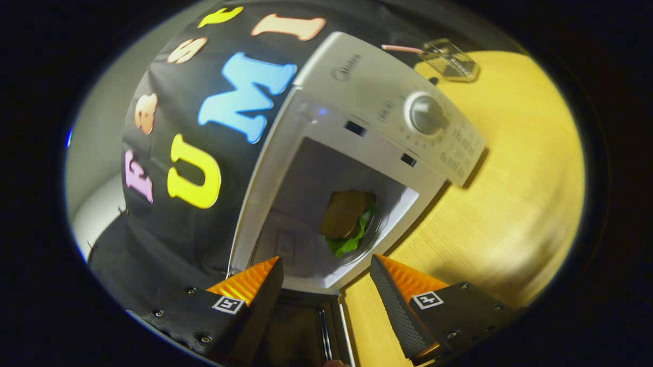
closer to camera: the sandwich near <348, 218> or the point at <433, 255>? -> Looks like the point at <433, 255>.
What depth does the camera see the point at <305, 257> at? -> Approximately 12.9 inches.
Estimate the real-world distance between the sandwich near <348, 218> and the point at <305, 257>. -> Straight line: 5.7 inches.
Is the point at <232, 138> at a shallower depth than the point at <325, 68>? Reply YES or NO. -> NO.
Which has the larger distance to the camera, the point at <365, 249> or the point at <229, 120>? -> My answer is the point at <229, 120>.
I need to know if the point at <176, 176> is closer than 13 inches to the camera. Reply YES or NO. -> NO.
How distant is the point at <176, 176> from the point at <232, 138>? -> They're about 14.5 inches apart.
